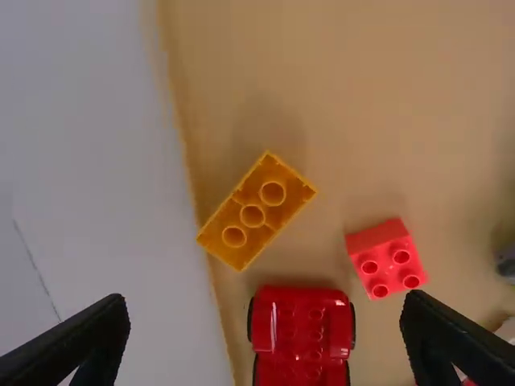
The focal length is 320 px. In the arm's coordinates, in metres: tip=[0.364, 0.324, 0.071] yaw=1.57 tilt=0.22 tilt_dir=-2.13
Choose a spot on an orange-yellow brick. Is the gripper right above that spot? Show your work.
Orange-yellow brick: at (257, 211)
Spot straight below the gripper: (291, 218)
Offset right in the picture ≈ -0.019 m
Offset up in the picture ≈ 0.002 m
Picture right, in the arm's axes = (cos(yaw), sin(yaw)) = (cos(1.57), sin(1.57)) = (0.001, 1.000)
Picture up, in the arm's axes = (-sin(yaw), cos(yaw)) = (-1.000, 0.001)
Move = offset right × picture right + offset up × picture up = -0.019 × (0.001, 1.000) + 0.002 × (-1.000, 0.001) = (-0.002, -0.019) m
New position = tip + move = (0.364, 0.324) + (-0.002, -0.019) = (0.362, 0.305) m
Length of the move = √((-0.002)² + (-0.019)²) = 0.019 m
Lined up (within 0.02 m)? 0.019 < 0.02, so yes
